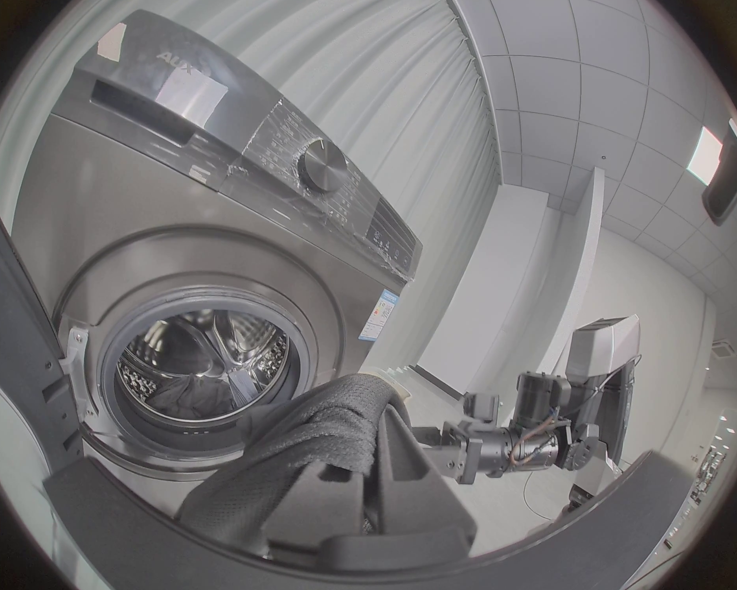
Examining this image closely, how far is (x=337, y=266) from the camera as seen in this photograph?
0.289 metres

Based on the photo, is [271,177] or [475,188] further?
[475,188]

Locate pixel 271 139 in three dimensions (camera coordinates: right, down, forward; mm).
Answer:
(-94, -151, 157)

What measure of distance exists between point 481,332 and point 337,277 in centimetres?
242.0

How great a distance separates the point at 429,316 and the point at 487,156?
6.257 feet

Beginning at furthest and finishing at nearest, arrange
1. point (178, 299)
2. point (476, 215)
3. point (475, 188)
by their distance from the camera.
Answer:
point (476, 215) > point (475, 188) > point (178, 299)

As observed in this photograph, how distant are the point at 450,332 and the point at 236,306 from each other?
2.504 m

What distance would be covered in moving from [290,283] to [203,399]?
13.77 inches

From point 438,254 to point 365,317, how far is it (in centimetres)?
152.9

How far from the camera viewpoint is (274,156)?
16.5 centimetres

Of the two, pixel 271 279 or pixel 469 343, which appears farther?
pixel 469 343

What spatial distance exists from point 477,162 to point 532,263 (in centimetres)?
140.8

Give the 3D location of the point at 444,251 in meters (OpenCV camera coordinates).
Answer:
(0.692, -0.401, 1.780)

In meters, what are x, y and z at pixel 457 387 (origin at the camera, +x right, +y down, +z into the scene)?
(1.068, 1.101, 2.201)

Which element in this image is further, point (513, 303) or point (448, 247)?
point (513, 303)

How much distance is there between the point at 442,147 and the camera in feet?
3.883

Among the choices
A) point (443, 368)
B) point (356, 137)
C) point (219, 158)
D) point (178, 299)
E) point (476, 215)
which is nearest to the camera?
point (219, 158)

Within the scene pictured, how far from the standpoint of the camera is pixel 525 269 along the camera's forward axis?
2107mm

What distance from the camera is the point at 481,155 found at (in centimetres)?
166.1

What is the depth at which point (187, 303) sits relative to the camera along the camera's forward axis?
16.8cm

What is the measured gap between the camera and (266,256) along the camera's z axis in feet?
0.719

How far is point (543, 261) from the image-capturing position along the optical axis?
6.729 ft

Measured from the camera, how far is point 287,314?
266 mm
